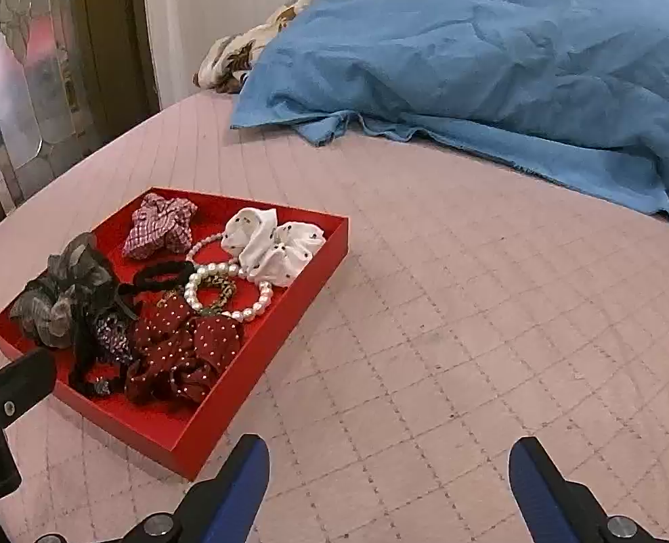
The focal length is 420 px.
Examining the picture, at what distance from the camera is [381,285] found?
1.092 feet

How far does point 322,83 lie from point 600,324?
1.757ft

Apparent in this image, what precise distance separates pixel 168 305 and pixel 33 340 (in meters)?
0.137

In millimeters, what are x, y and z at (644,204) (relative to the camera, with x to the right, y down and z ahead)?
(405, -106, 438)

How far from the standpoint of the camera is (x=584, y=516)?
6.2 centimetres

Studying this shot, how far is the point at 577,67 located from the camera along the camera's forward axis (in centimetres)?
44.6

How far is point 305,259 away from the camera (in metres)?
0.313

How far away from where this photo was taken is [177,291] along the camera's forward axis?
0.318 metres

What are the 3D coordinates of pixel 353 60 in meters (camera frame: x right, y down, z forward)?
(0.020, -0.328, 0.584)

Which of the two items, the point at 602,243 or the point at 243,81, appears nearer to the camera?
the point at 602,243

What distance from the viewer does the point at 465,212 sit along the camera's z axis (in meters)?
0.419

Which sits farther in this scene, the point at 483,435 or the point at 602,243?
the point at 602,243

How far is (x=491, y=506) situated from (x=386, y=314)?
0.524ft

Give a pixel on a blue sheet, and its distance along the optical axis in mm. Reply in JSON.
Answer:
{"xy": [531, 67], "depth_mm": 478}

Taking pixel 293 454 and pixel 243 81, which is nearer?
pixel 293 454

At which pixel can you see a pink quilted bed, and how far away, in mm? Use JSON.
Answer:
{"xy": [463, 338], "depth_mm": 282}

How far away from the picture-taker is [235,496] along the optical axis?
8.1 centimetres

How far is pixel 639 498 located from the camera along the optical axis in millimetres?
166

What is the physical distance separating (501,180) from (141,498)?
494 mm
